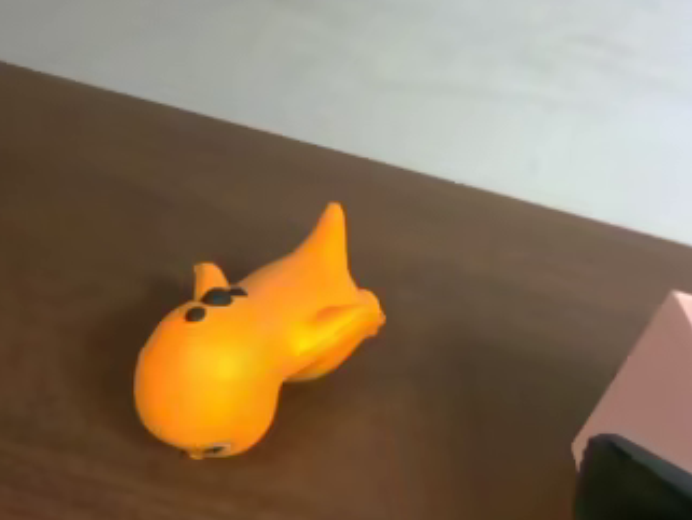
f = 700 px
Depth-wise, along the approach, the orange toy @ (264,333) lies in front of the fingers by 17.7 centimeters.
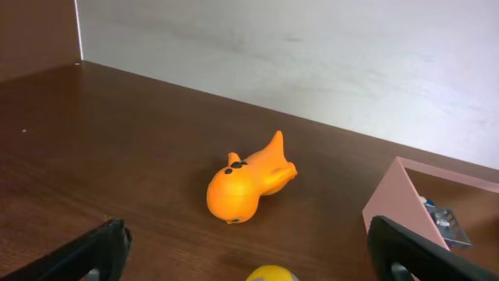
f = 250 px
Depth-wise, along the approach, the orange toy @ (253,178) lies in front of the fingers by 17.8 centimeters.
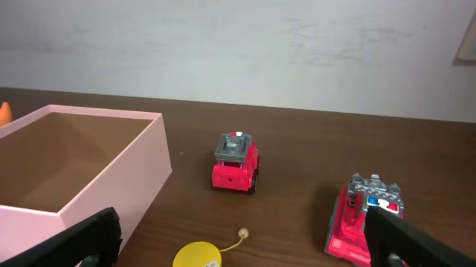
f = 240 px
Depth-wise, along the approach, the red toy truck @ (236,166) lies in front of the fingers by 19.6 centimeters.
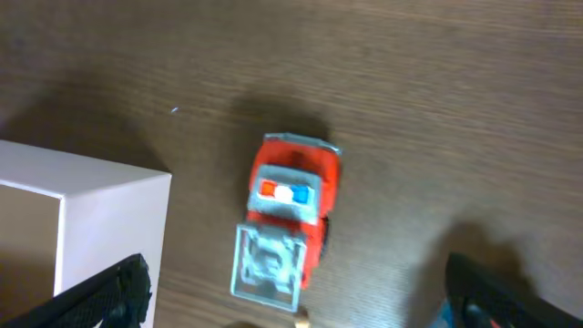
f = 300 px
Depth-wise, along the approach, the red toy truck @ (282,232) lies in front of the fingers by 5.9 centimeters.
